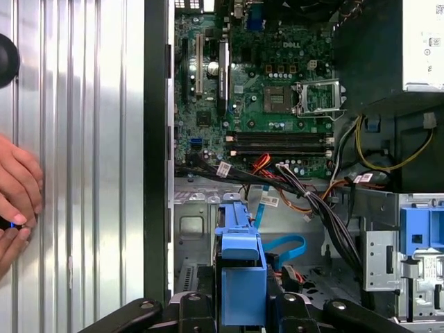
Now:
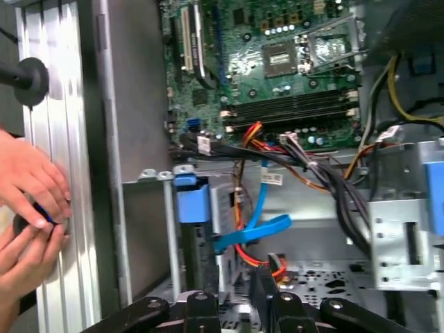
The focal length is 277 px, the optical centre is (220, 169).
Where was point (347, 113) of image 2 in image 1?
[326, 154]
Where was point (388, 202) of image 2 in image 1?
[378, 232]
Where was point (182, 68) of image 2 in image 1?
[190, 88]
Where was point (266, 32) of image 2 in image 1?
[270, 74]
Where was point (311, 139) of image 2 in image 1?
[296, 169]
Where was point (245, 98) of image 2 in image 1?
[245, 127]
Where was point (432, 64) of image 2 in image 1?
[378, 126]
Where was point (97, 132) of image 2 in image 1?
[156, 156]
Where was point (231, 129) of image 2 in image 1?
[234, 153]
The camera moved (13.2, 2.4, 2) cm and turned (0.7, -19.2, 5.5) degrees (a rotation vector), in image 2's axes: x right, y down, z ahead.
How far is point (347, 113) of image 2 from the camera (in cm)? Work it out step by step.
In image 1: (326, 154)
Lens distortion: small
With the camera's turn undone = (326, 154) rotated by (-0.7, 19.2, -5.5) degrees = (451, 137)
Disparity in x = 451 - 347 = 104 px
Pixels from centre = 451 - 220 = 231 px
Depth = (focal length * move right - pixels from centre * move ahead) / disparity = (277 * 13.2 - 231 * 2) / 104 = (3656.4 - 462) / 104 = 3194.4 / 104 = 30.7 cm
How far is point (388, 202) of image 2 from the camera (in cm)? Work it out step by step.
In image 1: (378, 232)
Lens distortion: small
With the camera's turn undone = (378, 232) rotated by (-0.7, 19.2, -5.5) degrees = (547, 231)
Disparity in x = 547 - 388 = 159 px
Pixels from centre = 547 - 220 = 327 px
Depth = (focal length * move right - pixels from centre * move ahead) / disparity = (277 * 13.2 - 327 * 2) / 159 = (3656.4 - 654) / 159 = 3002.4 / 159 = 18.9 cm
